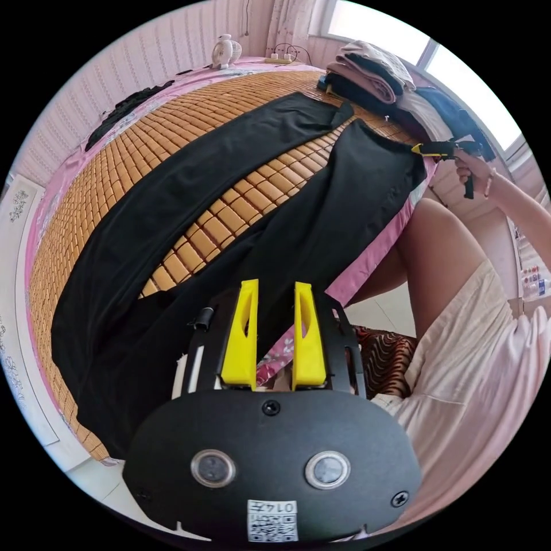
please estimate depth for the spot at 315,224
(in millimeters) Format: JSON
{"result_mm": 231}
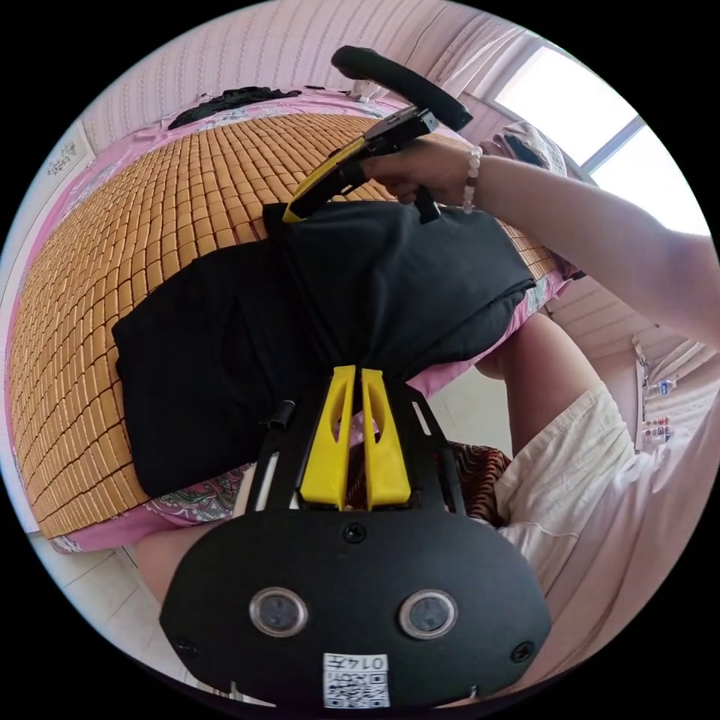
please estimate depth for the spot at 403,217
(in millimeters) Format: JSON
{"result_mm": 300}
